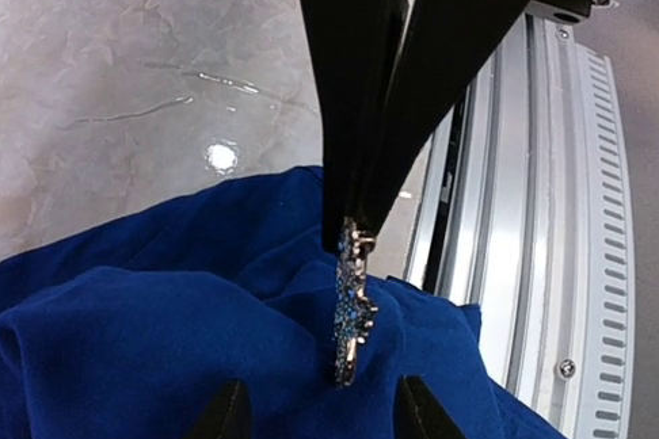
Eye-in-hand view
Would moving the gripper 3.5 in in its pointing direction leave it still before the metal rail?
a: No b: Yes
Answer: b
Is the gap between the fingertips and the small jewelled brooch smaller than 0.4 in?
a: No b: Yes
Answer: a
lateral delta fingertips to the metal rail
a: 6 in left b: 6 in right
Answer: b
